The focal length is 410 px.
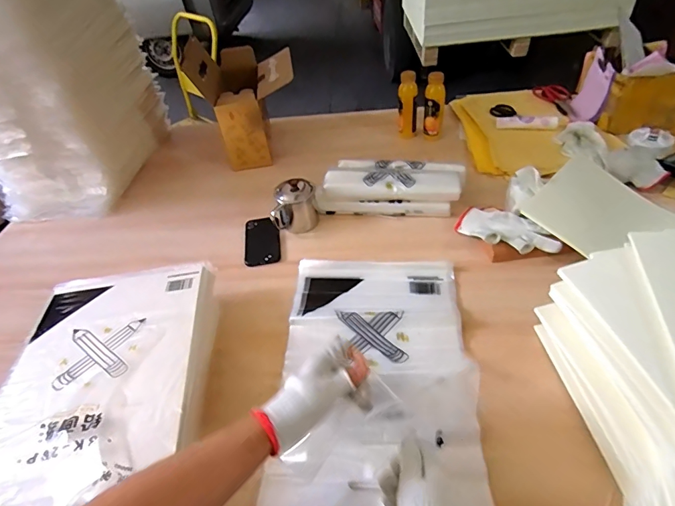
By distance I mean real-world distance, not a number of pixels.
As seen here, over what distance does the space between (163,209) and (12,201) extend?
0.367 metres

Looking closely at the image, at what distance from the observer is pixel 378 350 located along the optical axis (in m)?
0.677

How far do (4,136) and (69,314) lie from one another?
0.459m

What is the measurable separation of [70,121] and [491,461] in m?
0.987

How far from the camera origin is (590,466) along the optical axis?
53.0 centimetres

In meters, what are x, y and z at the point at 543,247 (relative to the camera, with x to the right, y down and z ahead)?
(0.377, -0.011, 0.762)

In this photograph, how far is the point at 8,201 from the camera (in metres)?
1.008

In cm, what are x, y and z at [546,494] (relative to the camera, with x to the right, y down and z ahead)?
(25.6, 29.8, 51.2)

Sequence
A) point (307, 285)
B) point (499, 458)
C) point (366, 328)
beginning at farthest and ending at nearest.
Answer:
point (307, 285) → point (366, 328) → point (499, 458)

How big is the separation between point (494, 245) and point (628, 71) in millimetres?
567

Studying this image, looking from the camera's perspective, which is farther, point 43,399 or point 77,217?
point 77,217

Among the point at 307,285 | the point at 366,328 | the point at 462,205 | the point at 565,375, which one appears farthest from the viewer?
the point at 462,205

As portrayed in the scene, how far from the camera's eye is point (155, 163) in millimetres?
1165

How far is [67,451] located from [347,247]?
573 mm

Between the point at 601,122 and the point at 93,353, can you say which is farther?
the point at 601,122

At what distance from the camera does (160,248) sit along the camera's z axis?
0.932m

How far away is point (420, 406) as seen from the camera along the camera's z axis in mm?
537

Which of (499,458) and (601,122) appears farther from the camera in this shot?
(601,122)

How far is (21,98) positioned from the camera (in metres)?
0.788

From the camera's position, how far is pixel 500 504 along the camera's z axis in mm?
509

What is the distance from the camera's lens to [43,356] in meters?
0.609

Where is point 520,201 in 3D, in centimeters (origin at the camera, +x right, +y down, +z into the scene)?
(36.2, -10.1, 82.3)

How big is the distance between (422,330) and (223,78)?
1008 mm
